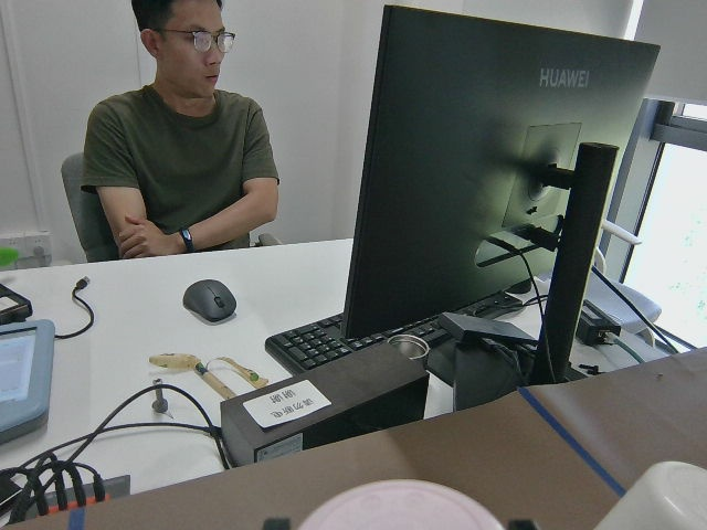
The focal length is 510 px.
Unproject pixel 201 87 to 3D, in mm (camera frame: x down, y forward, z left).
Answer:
(-404, 1174, 352)

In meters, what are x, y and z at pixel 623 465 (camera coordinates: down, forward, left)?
(0.173, 0.437, -0.230)

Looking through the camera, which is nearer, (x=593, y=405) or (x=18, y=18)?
(x=593, y=405)

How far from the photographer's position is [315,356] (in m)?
0.70

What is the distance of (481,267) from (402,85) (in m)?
0.27

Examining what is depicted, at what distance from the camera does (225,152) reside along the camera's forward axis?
1.28 metres

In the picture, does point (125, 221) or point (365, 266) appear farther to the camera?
point (125, 221)

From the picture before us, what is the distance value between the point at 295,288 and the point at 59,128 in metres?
1.51

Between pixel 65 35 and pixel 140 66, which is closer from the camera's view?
pixel 65 35

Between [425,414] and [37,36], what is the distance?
1918 millimetres

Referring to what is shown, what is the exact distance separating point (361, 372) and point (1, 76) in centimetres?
187.8

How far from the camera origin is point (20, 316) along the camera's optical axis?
765mm

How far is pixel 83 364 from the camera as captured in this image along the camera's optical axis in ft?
2.23

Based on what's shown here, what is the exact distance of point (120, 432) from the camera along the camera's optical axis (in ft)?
1.89

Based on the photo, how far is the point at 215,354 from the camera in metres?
0.72

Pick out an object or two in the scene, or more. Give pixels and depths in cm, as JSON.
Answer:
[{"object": "pink IKEA cup", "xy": [400, 506], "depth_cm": 16.3}]

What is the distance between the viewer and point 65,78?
1857 mm

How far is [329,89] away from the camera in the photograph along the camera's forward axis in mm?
2276
